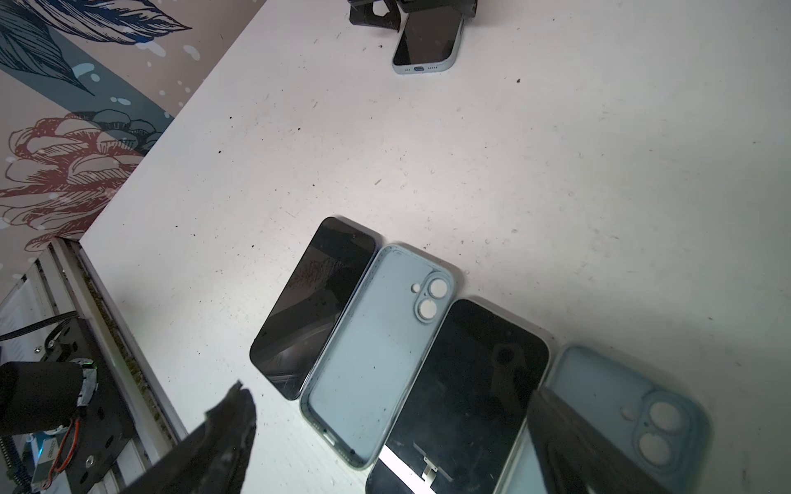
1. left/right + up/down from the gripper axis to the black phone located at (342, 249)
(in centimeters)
4.6 left / 3.5 down
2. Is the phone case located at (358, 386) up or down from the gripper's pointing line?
down
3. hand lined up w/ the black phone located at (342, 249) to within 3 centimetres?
No.
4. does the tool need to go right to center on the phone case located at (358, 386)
No.
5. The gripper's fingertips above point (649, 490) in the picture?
Yes.
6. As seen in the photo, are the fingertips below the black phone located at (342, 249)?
Yes.
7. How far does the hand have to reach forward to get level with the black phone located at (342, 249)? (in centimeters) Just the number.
16.7
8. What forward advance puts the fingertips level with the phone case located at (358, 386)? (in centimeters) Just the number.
8.7
